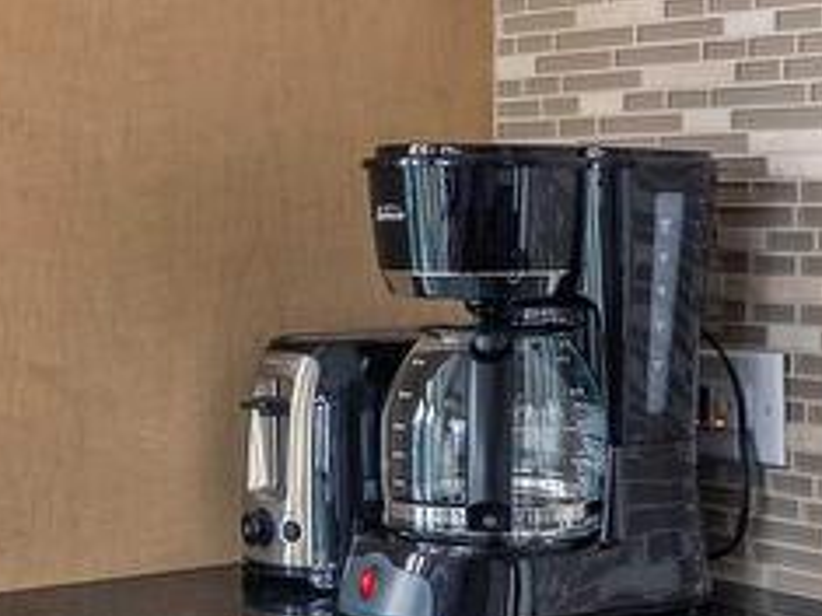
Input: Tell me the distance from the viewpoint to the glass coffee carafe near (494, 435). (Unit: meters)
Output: 1.85
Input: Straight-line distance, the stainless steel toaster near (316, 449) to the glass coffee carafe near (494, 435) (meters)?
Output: 0.17
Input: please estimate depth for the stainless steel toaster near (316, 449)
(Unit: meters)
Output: 1.97
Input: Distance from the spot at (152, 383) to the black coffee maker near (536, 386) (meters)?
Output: 0.31
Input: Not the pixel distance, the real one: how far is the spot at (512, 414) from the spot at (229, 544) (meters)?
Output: 0.32
